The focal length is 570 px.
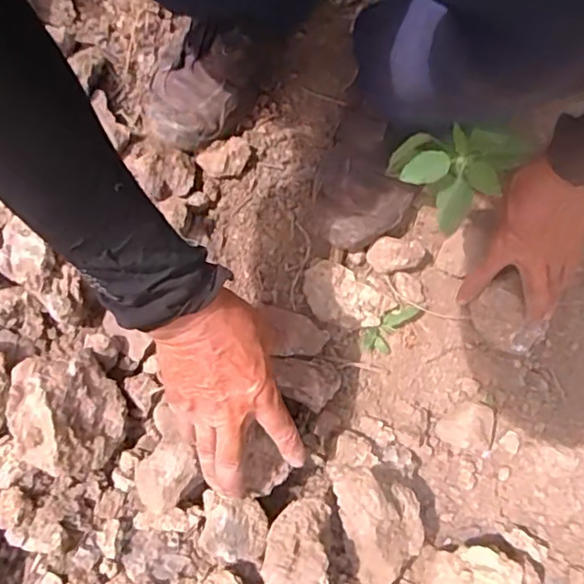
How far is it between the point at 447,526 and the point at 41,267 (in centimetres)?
44.1

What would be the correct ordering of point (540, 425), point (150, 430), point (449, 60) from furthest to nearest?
point (540, 425), point (150, 430), point (449, 60)

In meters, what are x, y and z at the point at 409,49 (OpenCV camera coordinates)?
(0.074, -0.153, 0.377)

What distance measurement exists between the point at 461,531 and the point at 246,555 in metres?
0.21

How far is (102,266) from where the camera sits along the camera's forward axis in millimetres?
338

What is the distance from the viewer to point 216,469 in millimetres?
424

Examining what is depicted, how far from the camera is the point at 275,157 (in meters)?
0.64

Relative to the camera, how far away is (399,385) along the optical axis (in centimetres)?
57.6

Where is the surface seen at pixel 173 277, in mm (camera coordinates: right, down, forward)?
(-73, -8, 354)

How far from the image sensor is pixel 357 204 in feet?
1.90

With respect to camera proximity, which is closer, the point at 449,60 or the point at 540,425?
the point at 449,60

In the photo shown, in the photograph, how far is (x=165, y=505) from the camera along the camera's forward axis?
17.49 inches

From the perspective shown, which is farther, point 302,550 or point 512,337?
point 512,337

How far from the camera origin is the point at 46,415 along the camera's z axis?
0.44 meters

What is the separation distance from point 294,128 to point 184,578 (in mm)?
469

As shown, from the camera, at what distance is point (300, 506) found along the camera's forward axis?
0.45m

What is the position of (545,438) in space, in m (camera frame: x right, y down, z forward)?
(0.254, 0.147, 0.567)

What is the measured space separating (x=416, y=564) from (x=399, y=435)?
0.12 meters

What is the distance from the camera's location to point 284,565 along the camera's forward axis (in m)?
0.43

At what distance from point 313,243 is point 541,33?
0.36m

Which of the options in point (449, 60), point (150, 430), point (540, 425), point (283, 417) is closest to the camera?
point (449, 60)

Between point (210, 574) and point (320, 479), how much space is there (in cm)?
13.6
